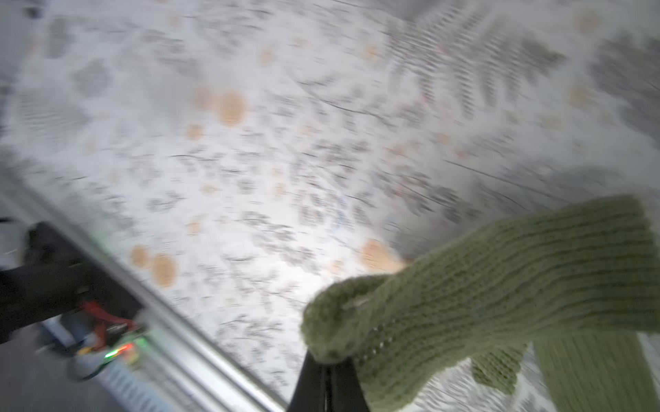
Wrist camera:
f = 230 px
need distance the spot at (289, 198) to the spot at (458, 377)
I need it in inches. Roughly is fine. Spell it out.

Nine inches.

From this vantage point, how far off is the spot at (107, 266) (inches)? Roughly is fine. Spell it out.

Twelve inches.

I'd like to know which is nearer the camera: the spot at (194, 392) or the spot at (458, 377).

The spot at (458, 377).

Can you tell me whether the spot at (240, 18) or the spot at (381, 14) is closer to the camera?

The spot at (381, 14).

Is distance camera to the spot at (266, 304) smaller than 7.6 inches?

No.

